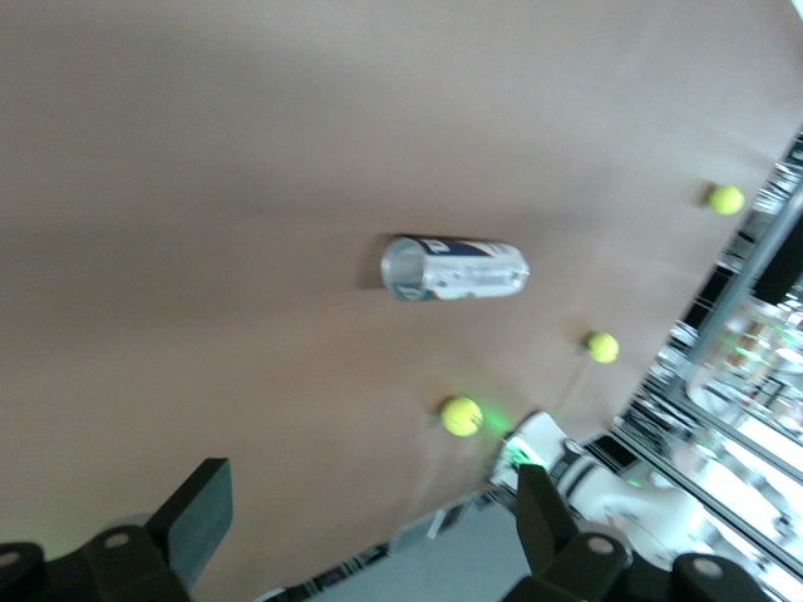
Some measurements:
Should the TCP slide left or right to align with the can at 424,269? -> Right
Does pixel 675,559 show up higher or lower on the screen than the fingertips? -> Lower
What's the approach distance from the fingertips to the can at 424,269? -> 40.0 cm
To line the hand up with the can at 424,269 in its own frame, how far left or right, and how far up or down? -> 3.2 cm right; 7.0 cm up
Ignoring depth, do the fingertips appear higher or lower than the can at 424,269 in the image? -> Lower
